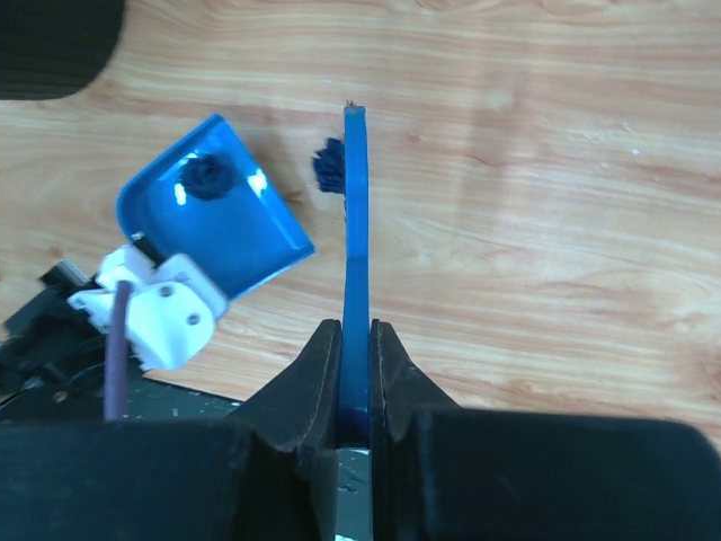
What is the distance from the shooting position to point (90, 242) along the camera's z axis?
46.5 cm

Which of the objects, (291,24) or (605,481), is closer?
(605,481)

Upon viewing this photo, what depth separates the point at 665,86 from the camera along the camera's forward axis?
32.5cm

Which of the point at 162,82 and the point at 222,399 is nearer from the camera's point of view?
the point at 162,82

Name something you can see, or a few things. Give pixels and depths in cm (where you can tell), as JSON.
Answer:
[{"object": "brush", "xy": [355, 225]}, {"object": "paper scraps", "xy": [329, 167], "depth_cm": 38.7}]

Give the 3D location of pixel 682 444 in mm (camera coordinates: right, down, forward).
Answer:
(22, 12, 33)

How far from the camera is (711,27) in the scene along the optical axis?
312 mm

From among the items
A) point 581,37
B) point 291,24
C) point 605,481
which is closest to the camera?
point 605,481

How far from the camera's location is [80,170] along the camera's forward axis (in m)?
0.45

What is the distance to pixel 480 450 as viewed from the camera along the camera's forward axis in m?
0.03

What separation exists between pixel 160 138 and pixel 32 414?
0.30 metres

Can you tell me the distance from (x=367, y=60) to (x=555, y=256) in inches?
8.13

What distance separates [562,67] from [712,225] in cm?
15.3

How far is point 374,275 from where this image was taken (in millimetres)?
406

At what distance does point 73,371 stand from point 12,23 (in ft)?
0.78

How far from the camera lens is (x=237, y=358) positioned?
1.502 ft

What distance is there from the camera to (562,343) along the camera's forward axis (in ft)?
1.26

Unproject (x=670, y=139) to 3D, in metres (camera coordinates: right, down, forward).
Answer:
(0.214, -0.090, 0.332)
